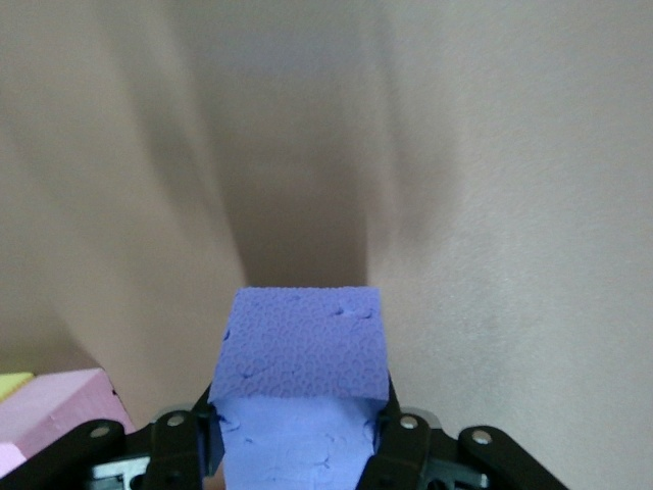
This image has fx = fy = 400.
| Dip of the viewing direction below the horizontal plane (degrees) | 67 |
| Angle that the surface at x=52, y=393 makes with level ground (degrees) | 89 |
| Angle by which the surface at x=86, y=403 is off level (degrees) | 88 |
